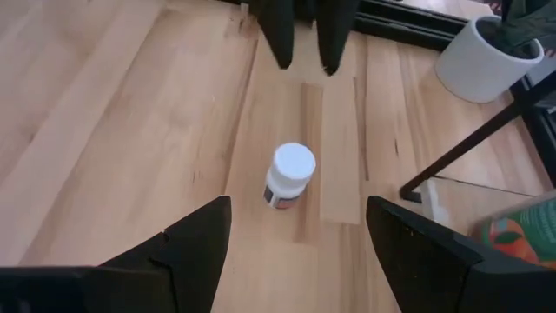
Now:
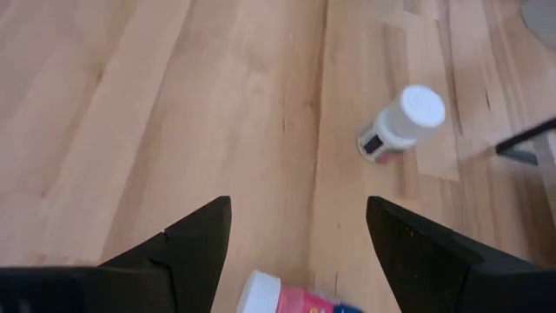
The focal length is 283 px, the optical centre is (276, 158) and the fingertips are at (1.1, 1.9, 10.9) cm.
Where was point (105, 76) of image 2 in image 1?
[36, 136]
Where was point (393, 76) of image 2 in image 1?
[306, 127]
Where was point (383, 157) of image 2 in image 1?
[280, 205]
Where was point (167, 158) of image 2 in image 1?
[79, 211]
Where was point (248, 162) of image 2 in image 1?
[156, 212]
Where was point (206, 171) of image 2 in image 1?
[114, 222]
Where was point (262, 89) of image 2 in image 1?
[179, 145]
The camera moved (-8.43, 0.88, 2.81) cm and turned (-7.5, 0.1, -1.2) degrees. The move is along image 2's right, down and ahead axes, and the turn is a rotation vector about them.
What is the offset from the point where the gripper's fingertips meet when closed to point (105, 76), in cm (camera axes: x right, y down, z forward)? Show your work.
Same point in image 1: (36, 136)
Lens distortion: small
Corrected for the turn = (36, 136) rotated by (7.5, -0.1, 1.2) degrees = (31, 93)
Shift in x = 31 - 105 = -74 px
Pixels from centre = 31 - 276 = -245 px
Depth = (focal length * move right - pixels from centre * move ahead) / shift = (283 * (-8.43) - (-245) * 2.81) / (-74) = (-2385.69 - (-688.45)) / (-74) = -1697.24 / (-74) = 22.9 cm
Right of the camera: about -14.0 cm
Down from the camera: about -6.8 cm
Offset = (right, down, depth) - fingertips = (-14.0, -6.8, 22.9) - (1.1, 1.9, 10.9) = (-15.1, -8.7, 12.0) cm
Would closing now pinch that exact spot? no
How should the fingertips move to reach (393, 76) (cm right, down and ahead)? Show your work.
Same point in image 1: (306, 127)
Lens distortion: small
Corrected for the turn = (306, 127) rotated by (7.5, -0.1, 1.2) degrees = (307, 89)
Shift in x = 307 - 393 = -86 px
Pixels from centre = 307 - 276 = 31 px
Depth = (focal length * move right - pixels from centre * move ahead) / shift = (283 * (-8.43) - 31 * 2.81) / (-86) = (-2385.69 - 87.11) / (-86) = -2472.8 / (-86) = 28.8 cm
Right of the camera: about 12.1 cm
Down from the camera: about -8.4 cm
Offset = (right, down, depth) - fingertips = (12.1, -8.4, 28.8) - (1.1, 1.9, 10.9) = (11.0, -10.3, 17.9) cm
Would closing now pinch that exact spot? no
